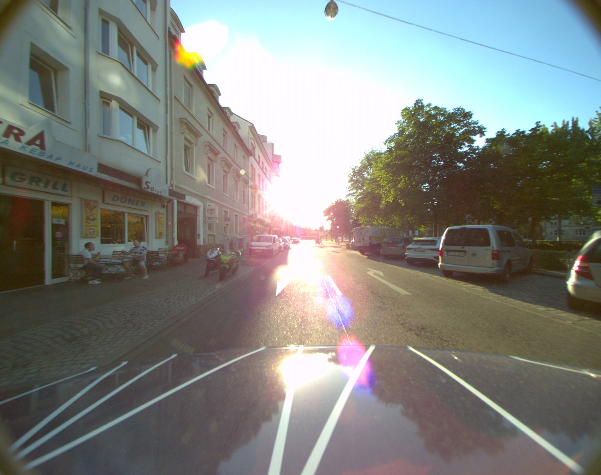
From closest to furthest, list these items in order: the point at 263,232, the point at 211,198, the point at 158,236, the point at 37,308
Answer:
the point at 37,308 < the point at 158,236 < the point at 211,198 < the point at 263,232

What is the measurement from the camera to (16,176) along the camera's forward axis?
515 centimetres

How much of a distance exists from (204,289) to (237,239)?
1327cm

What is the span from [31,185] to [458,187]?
18.7 meters

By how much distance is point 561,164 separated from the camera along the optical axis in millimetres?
18607

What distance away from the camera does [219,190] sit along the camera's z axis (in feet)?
56.7

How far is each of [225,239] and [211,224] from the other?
265 centimetres

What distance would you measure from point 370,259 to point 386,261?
1537mm

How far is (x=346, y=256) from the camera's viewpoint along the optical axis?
695 inches

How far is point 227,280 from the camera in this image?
8.37m

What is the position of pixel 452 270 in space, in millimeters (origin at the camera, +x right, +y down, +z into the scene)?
(4962, 1008, 6941)

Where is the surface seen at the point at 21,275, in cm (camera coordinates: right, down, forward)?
(-1025, 132, 772)

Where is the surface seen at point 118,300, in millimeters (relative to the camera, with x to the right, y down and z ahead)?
(-4790, 1577, 5518)

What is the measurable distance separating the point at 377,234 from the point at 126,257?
15.2 metres

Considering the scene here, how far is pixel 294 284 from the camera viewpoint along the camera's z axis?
7688 millimetres

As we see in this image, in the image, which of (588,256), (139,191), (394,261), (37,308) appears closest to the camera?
(588,256)

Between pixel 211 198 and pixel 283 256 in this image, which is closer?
pixel 211 198

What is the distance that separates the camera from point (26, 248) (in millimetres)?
8252

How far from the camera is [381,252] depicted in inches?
541

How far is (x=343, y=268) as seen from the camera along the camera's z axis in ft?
36.8

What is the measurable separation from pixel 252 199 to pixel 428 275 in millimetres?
23868

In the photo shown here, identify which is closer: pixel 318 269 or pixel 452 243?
pixel 452 243

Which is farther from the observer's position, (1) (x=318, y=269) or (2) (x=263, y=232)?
(2) (x=263, y=232)
